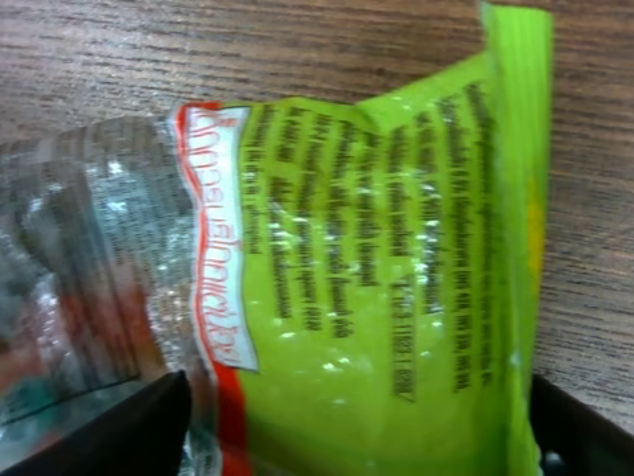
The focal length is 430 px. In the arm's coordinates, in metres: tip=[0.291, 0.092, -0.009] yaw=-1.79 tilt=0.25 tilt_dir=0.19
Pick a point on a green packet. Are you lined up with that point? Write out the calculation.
Green packet: at (371, 200)
Going straight down, the gripper lands at: (353, 394)
Gap right in the image ≈ 0.006 m
Gap up in the image ≈ 0.044 m
Image right, in the arm's axes = (cos(yaw), sin(yaw)) = (cos(-1.79), sin(-1.79)) = (-0.217, -0.976)
Image up, in the arm's axes = (-sin(yaw), cos(yaw)) = (0.976, -0.217)
Move = gap right · image right + gap up · image up = 0.006 · (-0.217, -0.976) + 0.044 · (0.976, -0.217) = (0.042, -0.015) m
Goal = tip + move = (0.291, 0.092) + (0.042, -0.015) = (0.333, 0.077) m
Length of the move = √(0.042² + (-0.015)²) = 0.045 m
Lined up (within 0.02 m)? 0.045 ≥ 0.02, so no
